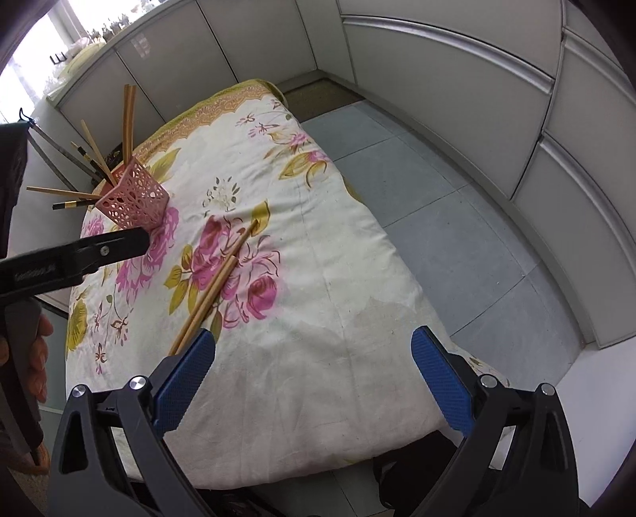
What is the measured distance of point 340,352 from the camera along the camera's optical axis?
0.574 ft

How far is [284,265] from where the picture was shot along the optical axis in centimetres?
22.5

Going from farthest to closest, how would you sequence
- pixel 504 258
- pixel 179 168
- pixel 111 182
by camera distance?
1. pixel 504 258
2. pixel 179 168
3. pixel 111 182

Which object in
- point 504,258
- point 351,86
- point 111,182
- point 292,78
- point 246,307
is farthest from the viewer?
point 292,78

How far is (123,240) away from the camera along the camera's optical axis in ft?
0.390

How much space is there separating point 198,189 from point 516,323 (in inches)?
26.31

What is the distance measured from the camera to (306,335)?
0.189 meters

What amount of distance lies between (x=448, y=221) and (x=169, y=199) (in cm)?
60.8

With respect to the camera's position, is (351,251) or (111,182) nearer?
(351,251)

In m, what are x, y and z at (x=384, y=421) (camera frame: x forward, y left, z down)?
(0.143, -0.050, 0.113)

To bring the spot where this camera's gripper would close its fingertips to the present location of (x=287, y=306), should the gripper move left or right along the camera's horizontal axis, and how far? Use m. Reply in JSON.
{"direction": "left", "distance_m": 0.024}

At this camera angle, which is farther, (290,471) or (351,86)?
(351,86)

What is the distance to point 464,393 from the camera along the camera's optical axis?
63 mm

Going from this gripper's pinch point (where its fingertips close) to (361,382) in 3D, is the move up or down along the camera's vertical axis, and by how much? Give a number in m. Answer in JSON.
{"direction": "down", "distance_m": 0.050}

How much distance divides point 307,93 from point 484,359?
129.3cm

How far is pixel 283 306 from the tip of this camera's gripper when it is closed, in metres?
0.082

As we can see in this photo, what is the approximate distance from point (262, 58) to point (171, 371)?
1282 mm

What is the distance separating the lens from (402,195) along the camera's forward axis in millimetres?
610

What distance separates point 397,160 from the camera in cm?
66.8

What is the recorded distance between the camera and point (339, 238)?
8.70 inches

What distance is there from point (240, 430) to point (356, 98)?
3.813ft

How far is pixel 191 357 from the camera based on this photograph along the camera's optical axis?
0.085 meters

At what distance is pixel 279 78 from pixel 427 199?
3.208 feet

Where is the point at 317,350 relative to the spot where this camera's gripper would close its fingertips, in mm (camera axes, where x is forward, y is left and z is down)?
(51, -2, 31)

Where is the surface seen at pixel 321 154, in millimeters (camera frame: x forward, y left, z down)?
(287, -10, -136)

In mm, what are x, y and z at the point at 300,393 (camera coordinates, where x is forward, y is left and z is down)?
(168, 10, 99)

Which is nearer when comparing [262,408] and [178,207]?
[262,408]
